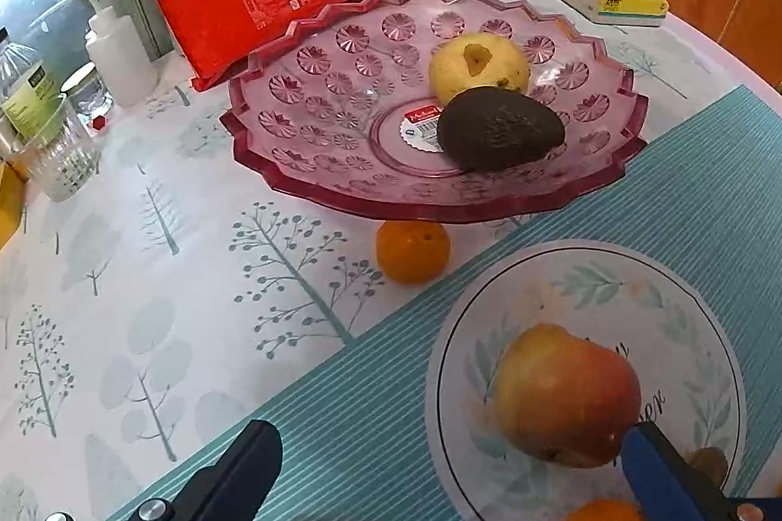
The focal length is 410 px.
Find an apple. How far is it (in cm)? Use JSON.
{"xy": [565, 393], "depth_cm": 15.3}
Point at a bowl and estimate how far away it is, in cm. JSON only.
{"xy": [333, 113], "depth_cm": 27.3}
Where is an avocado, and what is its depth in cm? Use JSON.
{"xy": [491, 128], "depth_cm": 22.2}
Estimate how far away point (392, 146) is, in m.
0.278
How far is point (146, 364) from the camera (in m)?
0.204
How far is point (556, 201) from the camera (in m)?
0.176
